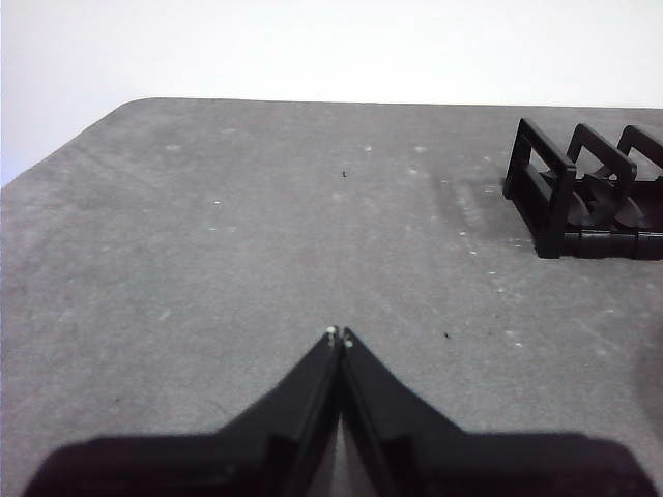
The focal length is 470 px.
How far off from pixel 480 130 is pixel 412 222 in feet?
0.907

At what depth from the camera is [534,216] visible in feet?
1.346

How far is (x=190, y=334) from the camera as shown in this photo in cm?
30.3

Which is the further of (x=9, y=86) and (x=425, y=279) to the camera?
(x=9, y=86)

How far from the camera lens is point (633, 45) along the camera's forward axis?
707 mm

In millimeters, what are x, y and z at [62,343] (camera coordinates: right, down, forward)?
(-173, 59, 297)

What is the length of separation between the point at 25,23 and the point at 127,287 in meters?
0.584

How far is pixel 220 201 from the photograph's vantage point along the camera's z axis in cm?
45.8

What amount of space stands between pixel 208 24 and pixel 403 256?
519mm

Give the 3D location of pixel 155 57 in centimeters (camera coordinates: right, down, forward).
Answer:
(-27.7, -29.1, 71.6)

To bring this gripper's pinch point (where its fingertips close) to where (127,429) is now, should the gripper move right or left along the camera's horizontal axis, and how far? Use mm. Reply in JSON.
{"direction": "left", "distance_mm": 110}

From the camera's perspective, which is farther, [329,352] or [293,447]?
[329,352]

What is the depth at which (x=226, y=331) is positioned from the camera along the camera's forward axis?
307mm

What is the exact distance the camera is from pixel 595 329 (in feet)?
1.027

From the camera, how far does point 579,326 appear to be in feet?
1.036

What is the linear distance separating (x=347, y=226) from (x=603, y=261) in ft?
0.692

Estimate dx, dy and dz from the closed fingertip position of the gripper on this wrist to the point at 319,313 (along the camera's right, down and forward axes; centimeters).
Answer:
(-1.3, 1.7, 19.0)

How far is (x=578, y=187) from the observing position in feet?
1.483

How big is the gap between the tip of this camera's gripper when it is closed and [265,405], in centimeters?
4.7

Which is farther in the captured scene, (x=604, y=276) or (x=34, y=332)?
(x=604, y=276)

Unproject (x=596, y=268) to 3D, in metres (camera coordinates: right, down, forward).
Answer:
(0.201, 0.015, 0.370)

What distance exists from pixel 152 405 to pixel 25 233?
0.801 feet

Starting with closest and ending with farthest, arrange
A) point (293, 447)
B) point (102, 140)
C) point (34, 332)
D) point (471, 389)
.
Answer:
point (293, 447)
point (471, 389)
point (34, 332)
point (102, 140)

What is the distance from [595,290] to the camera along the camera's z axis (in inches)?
13.68

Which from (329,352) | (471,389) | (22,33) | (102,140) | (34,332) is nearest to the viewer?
(329,352)

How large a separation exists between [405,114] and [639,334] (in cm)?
47.4

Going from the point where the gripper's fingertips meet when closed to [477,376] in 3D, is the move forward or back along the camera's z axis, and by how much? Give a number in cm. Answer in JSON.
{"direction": "forward", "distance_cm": 14.6}
